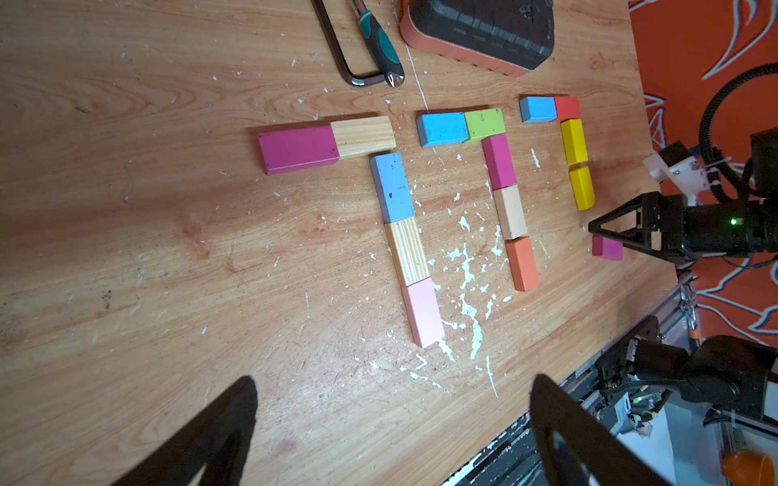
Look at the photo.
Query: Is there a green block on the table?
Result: Yes, there is a green block on the table.
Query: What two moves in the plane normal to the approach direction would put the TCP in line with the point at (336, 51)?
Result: 0.052 m to the left, 0.117 m up
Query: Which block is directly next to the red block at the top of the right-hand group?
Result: A blue block is directly to the left of the red block.
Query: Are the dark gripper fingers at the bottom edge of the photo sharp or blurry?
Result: Blurry and out of focus
